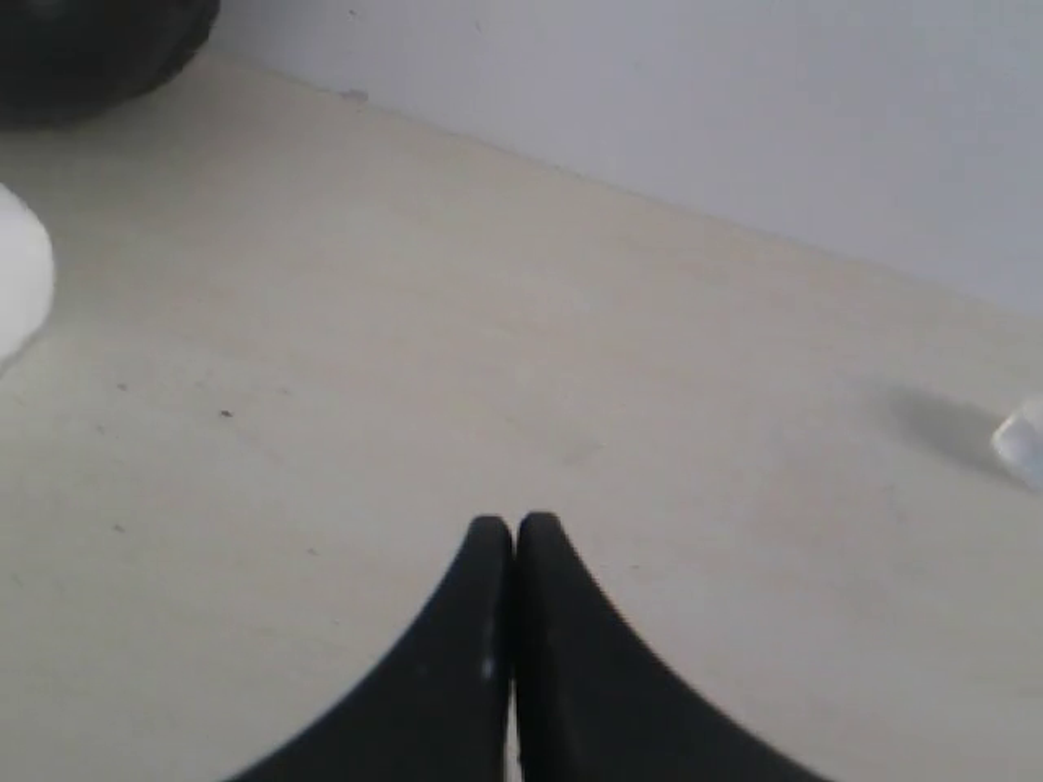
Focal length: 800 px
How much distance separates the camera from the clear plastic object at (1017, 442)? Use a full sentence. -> Seen from the camera, the clear plastic object at (1017, 442) lies at a depth of 47.3 centimetres.
